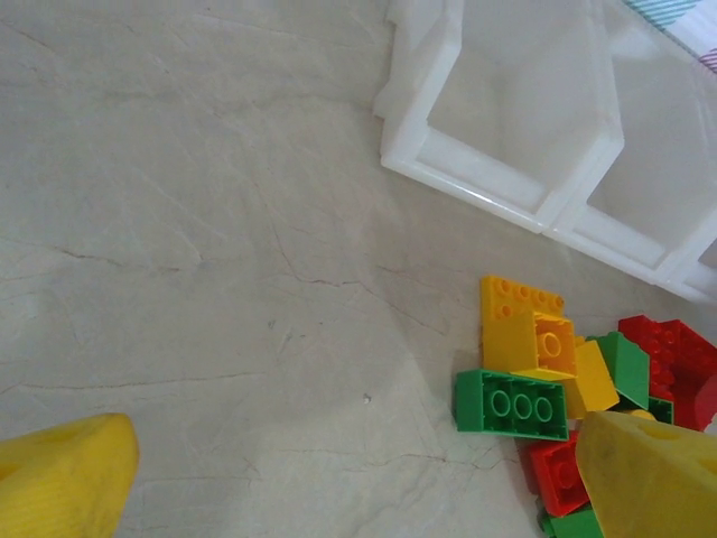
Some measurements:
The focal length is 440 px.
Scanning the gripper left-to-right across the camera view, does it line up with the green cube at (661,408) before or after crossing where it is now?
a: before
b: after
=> b
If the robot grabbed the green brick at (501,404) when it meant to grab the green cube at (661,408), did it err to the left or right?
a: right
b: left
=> b
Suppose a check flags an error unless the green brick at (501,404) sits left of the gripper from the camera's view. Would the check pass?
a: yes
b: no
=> b
